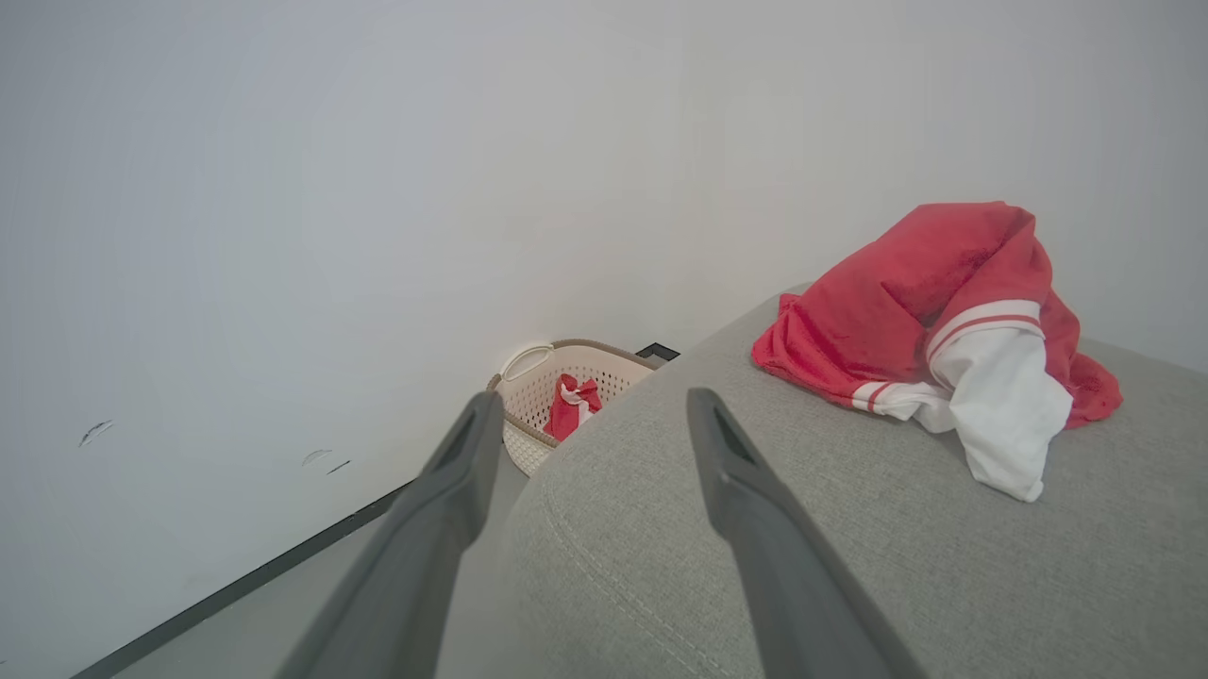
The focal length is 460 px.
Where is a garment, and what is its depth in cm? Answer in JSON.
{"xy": [929, 336], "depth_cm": 30.5}
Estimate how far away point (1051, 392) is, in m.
0.281
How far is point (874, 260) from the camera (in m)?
0.318
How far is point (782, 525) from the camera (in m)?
0.069
